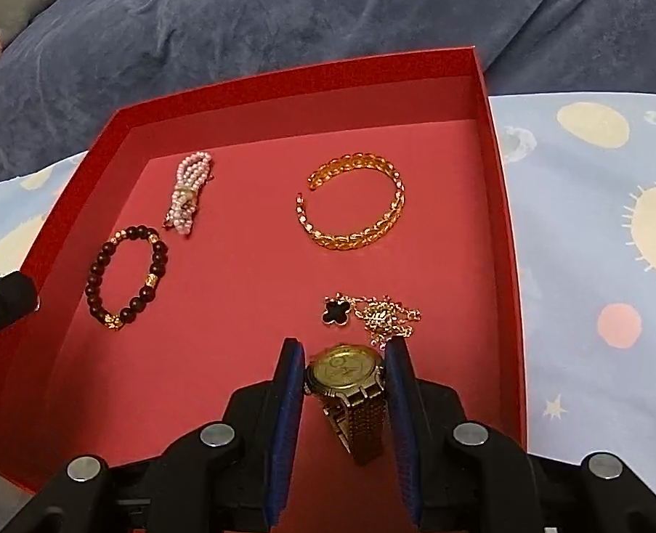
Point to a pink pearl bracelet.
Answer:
(189,191)

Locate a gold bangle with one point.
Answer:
(354, 209)

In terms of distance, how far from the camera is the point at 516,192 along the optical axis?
0.212m

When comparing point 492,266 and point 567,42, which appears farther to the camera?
point 567,42

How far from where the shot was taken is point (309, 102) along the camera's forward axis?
0.830 ft

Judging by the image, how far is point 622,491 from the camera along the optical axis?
0.055 meters

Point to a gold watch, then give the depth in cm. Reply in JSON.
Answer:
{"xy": [351, 390], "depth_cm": 11.5}

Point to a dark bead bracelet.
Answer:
(126, 285)

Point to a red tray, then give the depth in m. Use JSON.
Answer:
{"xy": [504, 226], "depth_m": 0.146}

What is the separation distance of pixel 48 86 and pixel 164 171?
2.352 ft

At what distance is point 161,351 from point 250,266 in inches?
2.49

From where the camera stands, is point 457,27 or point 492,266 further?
point 457,27

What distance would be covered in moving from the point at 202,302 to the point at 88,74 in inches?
29.27

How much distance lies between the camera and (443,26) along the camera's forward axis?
1.871ft

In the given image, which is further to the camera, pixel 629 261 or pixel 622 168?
pixel 622 168

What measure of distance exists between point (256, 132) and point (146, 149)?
0.295 ft

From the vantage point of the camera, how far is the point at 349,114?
10.05 inches

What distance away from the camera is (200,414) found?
0.187 m

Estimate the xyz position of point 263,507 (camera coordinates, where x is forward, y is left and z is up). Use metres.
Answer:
(0.066, 0.011, -0.040)

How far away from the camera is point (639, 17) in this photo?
0.476 meters

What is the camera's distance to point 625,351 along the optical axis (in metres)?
0.152

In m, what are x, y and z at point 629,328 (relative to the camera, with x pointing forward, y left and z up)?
(0.157, -0.126, -0.029)

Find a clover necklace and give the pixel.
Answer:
[367, 313]
